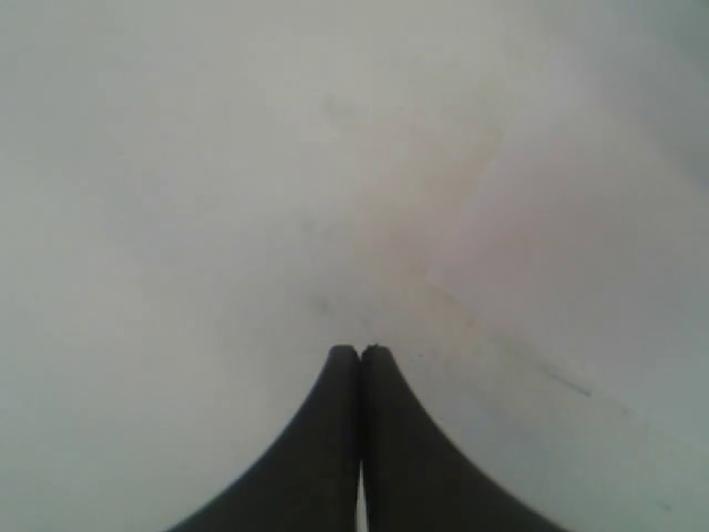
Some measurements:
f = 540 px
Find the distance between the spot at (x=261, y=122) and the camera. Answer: 0.198 m
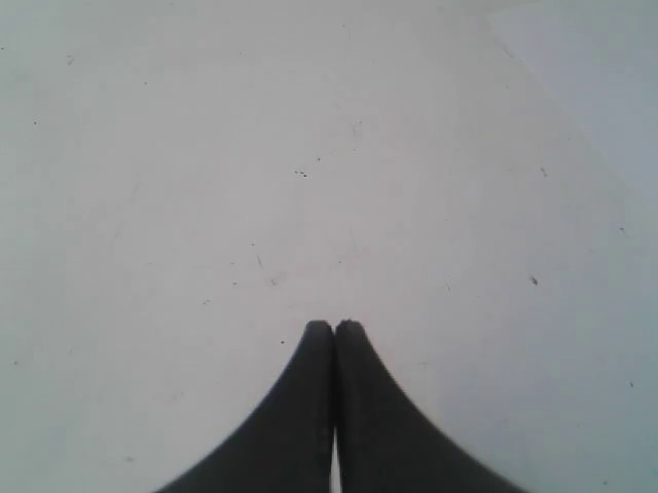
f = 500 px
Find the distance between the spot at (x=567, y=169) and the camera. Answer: 0.266 m
